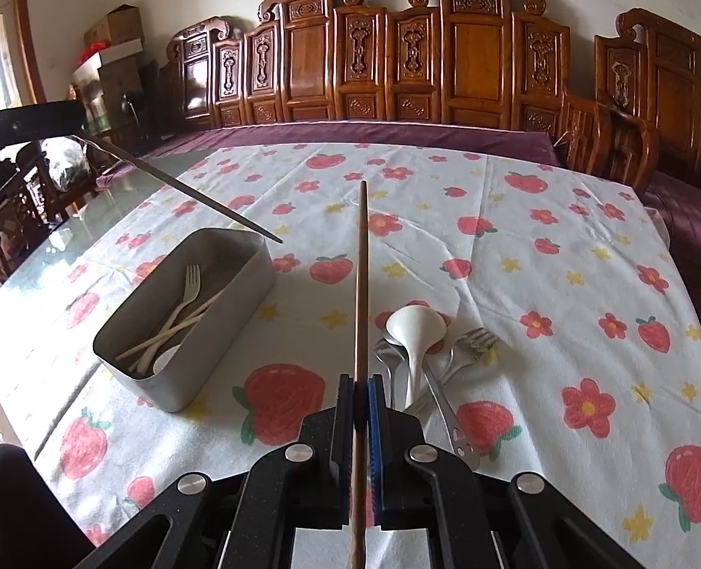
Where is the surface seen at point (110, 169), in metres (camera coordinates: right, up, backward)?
(-1.225, 0.606, -1.367)

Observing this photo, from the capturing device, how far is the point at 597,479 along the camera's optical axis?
17.5cm

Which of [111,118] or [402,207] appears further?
[111,118]

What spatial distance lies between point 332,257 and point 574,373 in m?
0.291

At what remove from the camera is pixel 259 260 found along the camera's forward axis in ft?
1.128

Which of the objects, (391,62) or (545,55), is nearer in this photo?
(545,55)

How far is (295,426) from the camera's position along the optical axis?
0.251 meters

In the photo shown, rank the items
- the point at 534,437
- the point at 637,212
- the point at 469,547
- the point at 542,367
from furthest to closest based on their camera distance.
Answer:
the point at 637,212 → the point at 542,367 → the point at 534,437 → the point at 469,547

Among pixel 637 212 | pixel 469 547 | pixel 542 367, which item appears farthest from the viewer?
pixel 637 212

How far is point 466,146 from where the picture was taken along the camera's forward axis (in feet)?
3.059

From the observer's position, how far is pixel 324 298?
0.356 m

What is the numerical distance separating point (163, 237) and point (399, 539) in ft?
1.770

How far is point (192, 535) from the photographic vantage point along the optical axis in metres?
0.050

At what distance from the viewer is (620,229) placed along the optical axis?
40.1cm

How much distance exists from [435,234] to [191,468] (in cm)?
37.3

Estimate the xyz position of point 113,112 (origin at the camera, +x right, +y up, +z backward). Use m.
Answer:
(-1.358, 1.002, -1.427)

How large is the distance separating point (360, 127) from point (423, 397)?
1130 mm

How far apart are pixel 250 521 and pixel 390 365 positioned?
233 millimetres

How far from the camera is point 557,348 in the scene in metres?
0.272

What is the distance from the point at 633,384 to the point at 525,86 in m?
1.146

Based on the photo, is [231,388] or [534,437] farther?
[231,388]

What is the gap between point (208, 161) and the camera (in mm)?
779

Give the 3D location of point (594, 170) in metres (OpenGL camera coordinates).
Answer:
(0.536, 0.262, -0.588)
